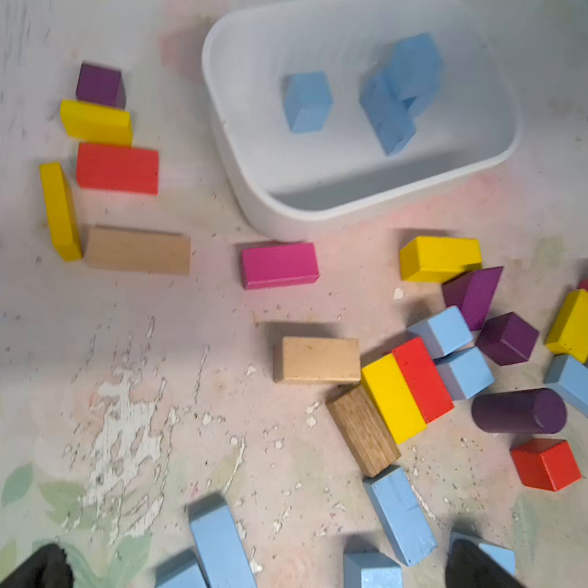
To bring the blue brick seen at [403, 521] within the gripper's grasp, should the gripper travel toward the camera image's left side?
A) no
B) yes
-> A) no
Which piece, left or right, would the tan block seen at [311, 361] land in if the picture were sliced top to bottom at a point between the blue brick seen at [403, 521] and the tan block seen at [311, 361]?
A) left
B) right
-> A) left
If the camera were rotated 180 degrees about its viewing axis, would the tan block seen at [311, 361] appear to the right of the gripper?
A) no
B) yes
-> A) no
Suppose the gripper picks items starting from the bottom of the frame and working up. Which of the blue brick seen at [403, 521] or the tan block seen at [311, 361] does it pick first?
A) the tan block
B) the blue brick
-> B) the blue brick
